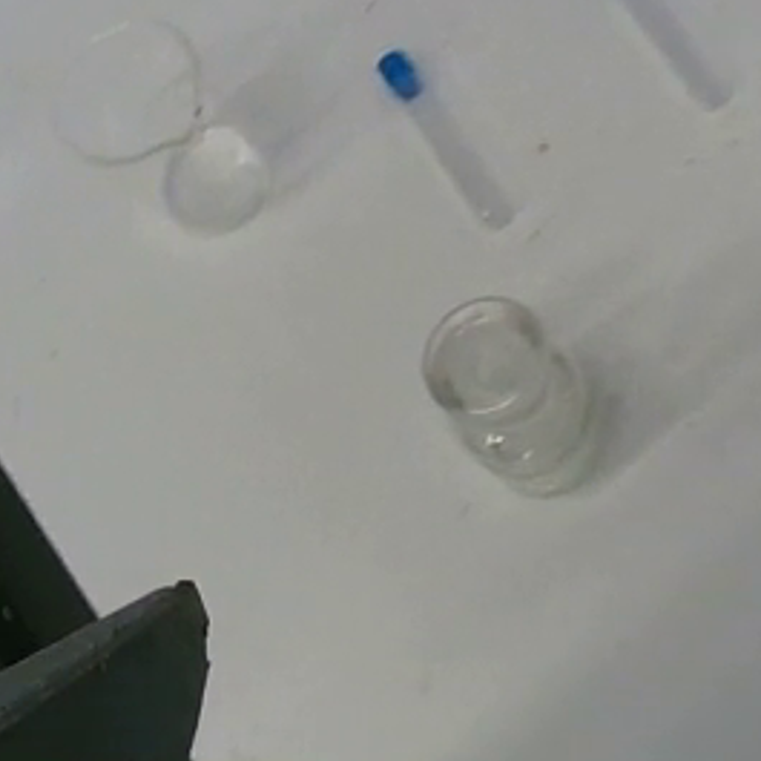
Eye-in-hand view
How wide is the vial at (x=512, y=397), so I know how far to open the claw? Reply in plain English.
The vial at (x=512, y=397) is roughly 4.1 centimeters across.

